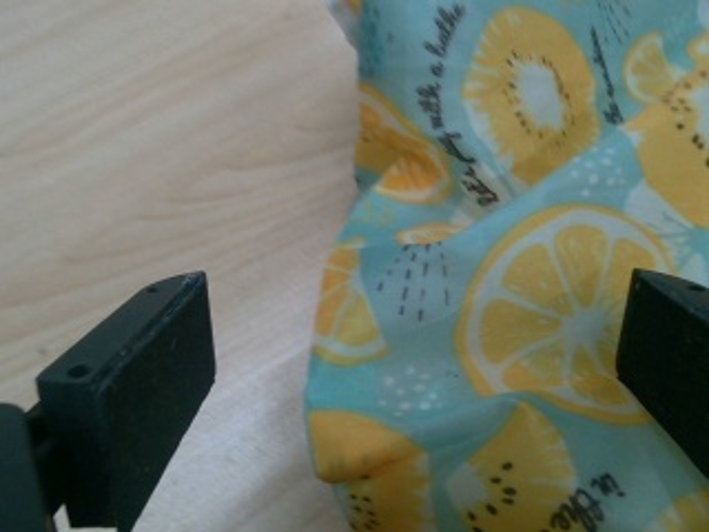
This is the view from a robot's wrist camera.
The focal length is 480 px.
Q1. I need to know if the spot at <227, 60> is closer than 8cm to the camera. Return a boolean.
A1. False

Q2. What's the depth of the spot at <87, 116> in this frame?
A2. ~18.5cm

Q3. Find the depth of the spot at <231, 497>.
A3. ~13.7cm

